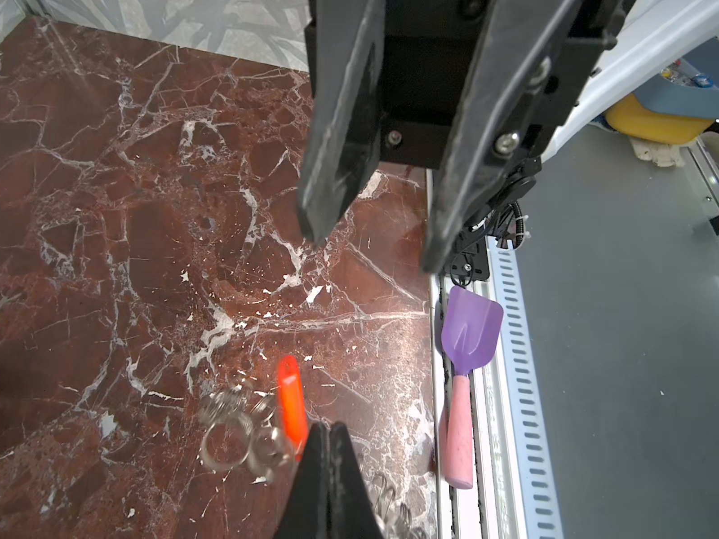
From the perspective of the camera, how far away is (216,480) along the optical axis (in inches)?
10.98

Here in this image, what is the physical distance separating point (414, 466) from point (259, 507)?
159mm

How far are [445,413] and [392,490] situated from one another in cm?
9.5

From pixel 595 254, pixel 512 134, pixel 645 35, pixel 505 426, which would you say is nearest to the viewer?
pixel 512 134

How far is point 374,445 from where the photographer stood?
0.324 m

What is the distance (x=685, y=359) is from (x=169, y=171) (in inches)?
29.38

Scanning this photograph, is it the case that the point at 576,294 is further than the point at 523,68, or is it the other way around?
the point at 576,294

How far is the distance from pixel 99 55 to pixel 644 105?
89.1 cm

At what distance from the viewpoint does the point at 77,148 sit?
0.386m

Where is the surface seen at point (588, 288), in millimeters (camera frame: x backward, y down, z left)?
(-469, 25, -324)

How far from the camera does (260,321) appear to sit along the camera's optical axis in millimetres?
349

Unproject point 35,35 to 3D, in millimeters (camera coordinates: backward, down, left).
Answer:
(-448, -364, 539)

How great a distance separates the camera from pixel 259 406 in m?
0.313

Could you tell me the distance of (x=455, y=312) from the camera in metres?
0.389

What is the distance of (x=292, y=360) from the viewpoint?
1.110 feet

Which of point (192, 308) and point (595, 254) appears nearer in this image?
point (192, 308)

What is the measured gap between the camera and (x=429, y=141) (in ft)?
0.425
